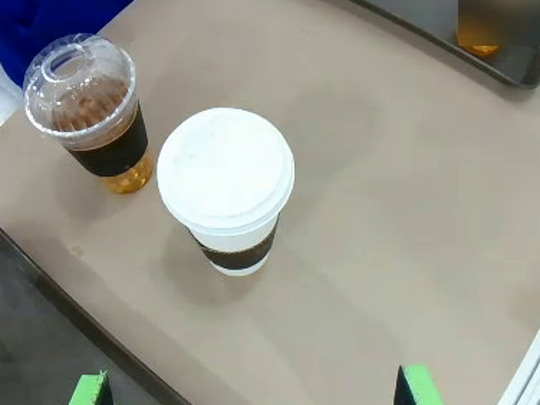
Seen from the camera, pixel (48, 125) lies at a depth of 15 inches.
From where the picture was taken, pixel (94, 121) is about 15 inches away.
The photo places pixel (43, 320) at a depth of 18 inches.
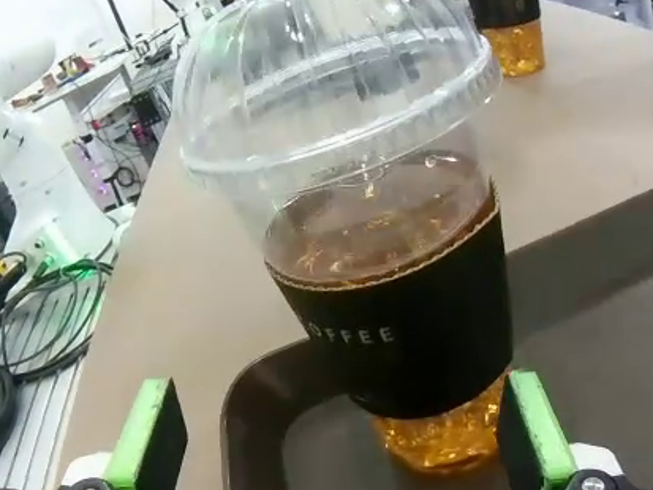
Seen from the camera, pixel (528, 247) lies at a depth of 10 inches.
From where the picture was taken, pixel (169, 37) is about 94 inches away.
The photo places pixel (315, 79) at a depth of 5 inches.
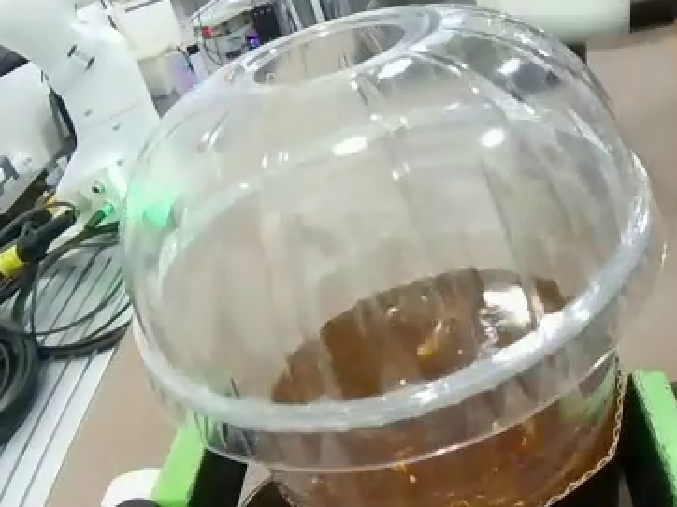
Seen from the camera, pixel (356, 176) lies at a depth of 4 inches.
From where the picture was taken, pixel (43, 262) is about 31 inches away.
The photo places pixel (116, 330) at a depth of 27 inches.
